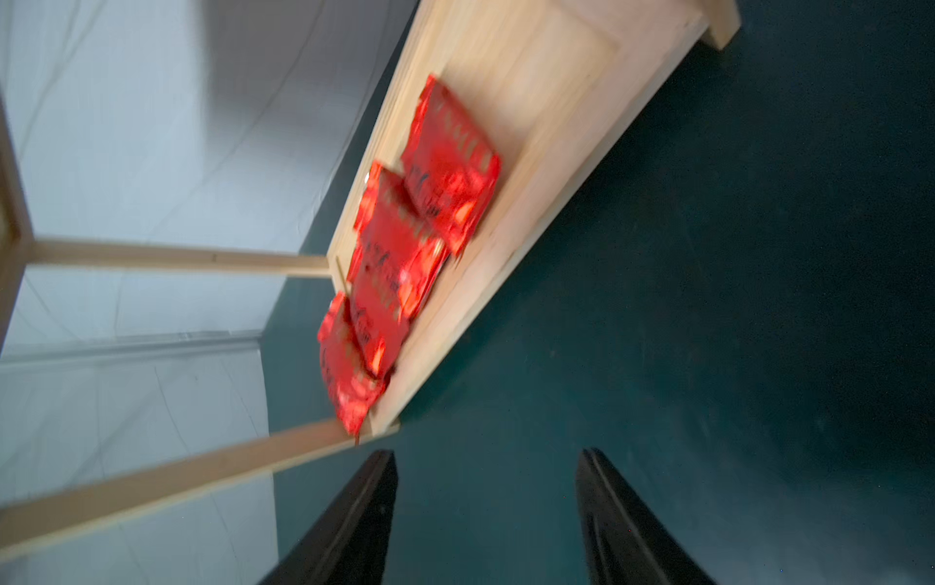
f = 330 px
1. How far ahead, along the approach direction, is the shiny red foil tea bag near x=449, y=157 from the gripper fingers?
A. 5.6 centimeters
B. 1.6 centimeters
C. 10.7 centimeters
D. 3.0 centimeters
C
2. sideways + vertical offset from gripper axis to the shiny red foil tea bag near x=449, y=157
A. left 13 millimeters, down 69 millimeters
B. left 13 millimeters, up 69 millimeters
B
